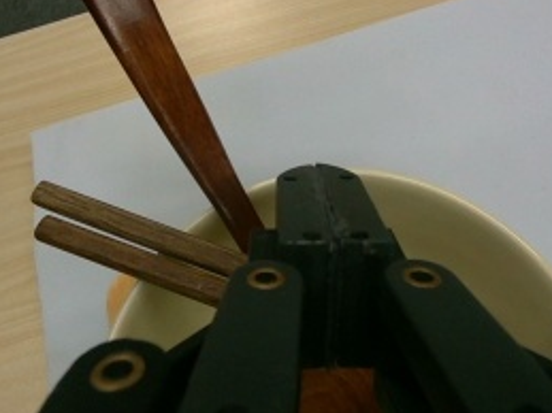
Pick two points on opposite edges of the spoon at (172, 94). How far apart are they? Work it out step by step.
Physical span ~ 1.3 cm
Opposite edges: (150, 108), (192, 84)
Span in pixels = sqrt((192 - 150)**2 + (108 - 84)**2) = 48 px
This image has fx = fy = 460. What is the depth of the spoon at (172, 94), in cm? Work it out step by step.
Distance = focal length * physical span / span in pixels = 460 * 1.3 / 48 = 12.5 cm
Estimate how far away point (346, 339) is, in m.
0.081
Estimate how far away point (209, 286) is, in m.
0.096
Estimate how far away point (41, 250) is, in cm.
20.7
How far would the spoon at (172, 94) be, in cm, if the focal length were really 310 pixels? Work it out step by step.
Distance = focal length * physical span / span in pixels = 310 * 1.3 / 48 = 8.4 cm
